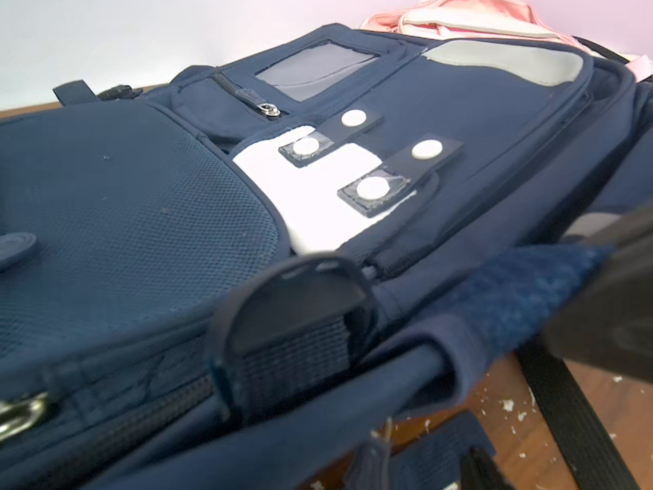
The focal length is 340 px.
Operator: Of point (353,18) and point (422,58), which is a longer way from the camera?
Robot: point (353,18)
Operator: Of point (615,450) and point (191,118), which is a longer way from the camera?
Robot: point (191,118)
Operator: Of point (387,237) and point (412,20), which is a longer way from the camera?
Robot: point (412,20)
Operator: In this photo, does point (282,57) lie less than 20 centimetres from the point the shot was taken from?
Robot: no
